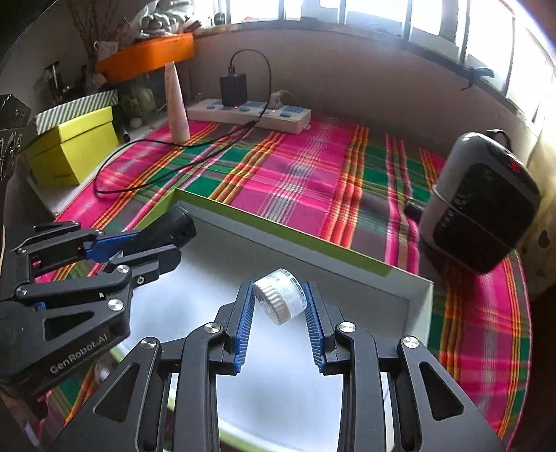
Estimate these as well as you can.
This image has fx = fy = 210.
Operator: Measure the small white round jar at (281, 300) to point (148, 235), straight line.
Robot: 9.7 cm
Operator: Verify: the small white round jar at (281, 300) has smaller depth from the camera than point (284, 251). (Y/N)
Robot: Y
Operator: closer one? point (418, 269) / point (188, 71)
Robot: Point (418, 269)
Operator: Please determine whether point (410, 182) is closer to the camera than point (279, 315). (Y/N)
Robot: N
